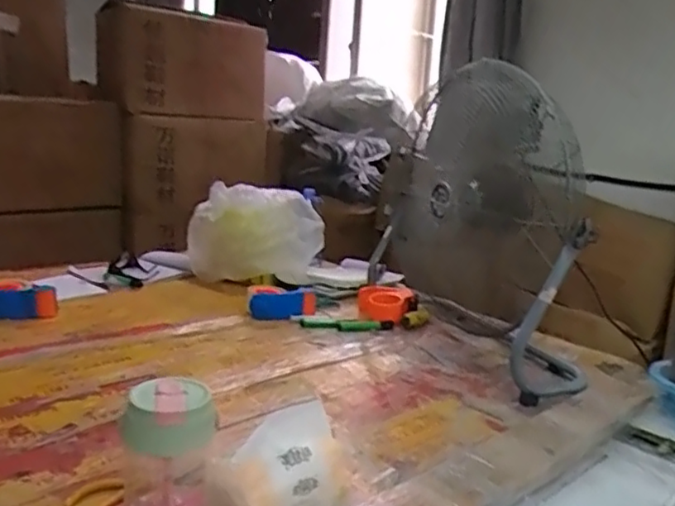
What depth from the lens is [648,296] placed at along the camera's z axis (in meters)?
1.915

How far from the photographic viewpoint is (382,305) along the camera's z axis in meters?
1.456

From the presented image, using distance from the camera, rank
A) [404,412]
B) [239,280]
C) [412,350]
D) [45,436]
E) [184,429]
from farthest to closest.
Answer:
[239,280] → [412,350] → [404,412] → [45,436] → [184,429]

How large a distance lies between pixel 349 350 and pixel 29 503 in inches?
25.96

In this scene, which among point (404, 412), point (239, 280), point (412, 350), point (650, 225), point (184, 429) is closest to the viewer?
point (184, 429)

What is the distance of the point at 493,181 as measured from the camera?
49.30 inches

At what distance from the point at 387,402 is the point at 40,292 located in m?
0.770

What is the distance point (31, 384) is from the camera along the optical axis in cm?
99.7

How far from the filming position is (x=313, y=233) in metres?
1.687

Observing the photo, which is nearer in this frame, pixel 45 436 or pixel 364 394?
pixel 45 436

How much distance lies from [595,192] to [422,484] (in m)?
1.534

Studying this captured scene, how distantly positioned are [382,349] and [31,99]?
5.417 feet

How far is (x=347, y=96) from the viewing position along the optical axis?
287.0 cm

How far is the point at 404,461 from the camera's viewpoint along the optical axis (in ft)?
2.824

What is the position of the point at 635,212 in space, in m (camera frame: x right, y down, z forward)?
(0.968, -0.133, 2.055)

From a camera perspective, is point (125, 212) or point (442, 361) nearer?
point (442, 361)

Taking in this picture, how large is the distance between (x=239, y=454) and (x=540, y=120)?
846mm

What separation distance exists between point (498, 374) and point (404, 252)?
45.2 centimetres

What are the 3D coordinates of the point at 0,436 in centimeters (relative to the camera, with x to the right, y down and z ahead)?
(-45.3, 24.6, 85.1)

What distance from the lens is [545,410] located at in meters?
1.027

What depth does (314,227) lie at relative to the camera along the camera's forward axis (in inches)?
66.24

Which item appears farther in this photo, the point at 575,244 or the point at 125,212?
the point at 125,212

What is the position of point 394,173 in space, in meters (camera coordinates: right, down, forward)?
(0.248, -0.349, 2.770)
